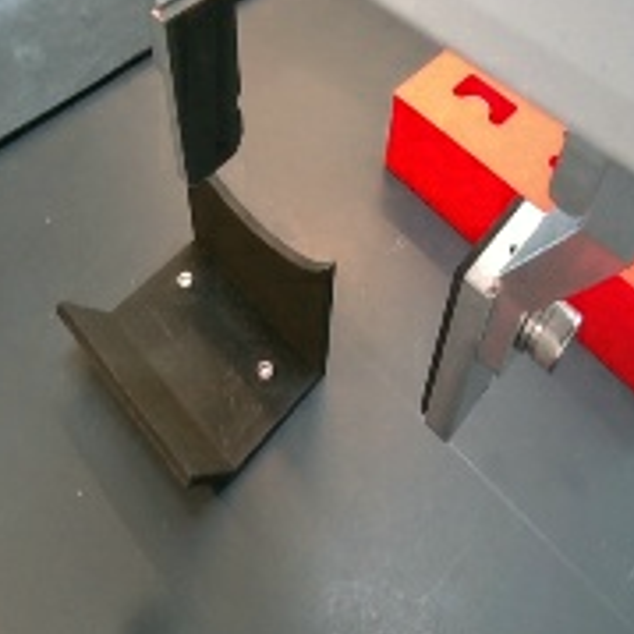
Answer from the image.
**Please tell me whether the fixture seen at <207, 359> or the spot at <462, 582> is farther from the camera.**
The fixture seen at <207, 359>.

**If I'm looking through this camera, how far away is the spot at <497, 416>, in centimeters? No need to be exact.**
34 cm.

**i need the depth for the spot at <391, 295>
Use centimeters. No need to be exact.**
38 cm.

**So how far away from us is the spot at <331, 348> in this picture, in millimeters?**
354 mm.

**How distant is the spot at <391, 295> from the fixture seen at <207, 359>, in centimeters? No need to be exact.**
13 cm.

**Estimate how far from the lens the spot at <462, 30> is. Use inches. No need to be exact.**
3 in.

